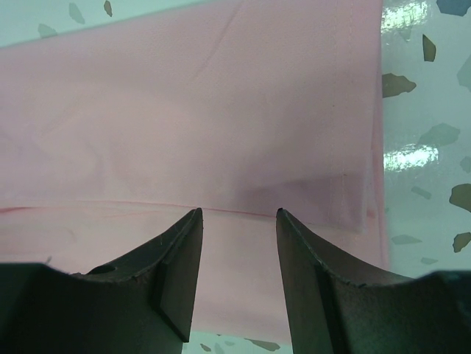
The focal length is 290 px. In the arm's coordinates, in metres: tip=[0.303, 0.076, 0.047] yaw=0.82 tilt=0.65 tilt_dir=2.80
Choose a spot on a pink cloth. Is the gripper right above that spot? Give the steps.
Pink cloth: at (236, 107)
Going straight down, the gripper lands at: (256, 193)
Offset right in the picture ≈ -0.012 m
Offset up in the picture ≈ 0.053 m
Picture right, in the arm's axes = (cos(yaw), sin(yaw)) = (cos(0.82), sin(0.82)) = (0.682, 0.731)
Picture up, in the arm's axes = (-sin(yaw), cos(yaw)) = (-0.731, 0.682)
Move = offset right · picture right + offset up · picture up = -0.012 · (0.682, 0.731) + 0.053 · (-0.731, 0.682) = (-0.047, 0.027) m
Target = tip + move = (0.303, 0.076) + (-0.047, 0.027) = (0.256, 0.103) m
Distance to move = √((-0.047)² + 0.027²) = 0.054 m
Lined up (within 0.02 m)? 0.054 ≥ 0.02, so no
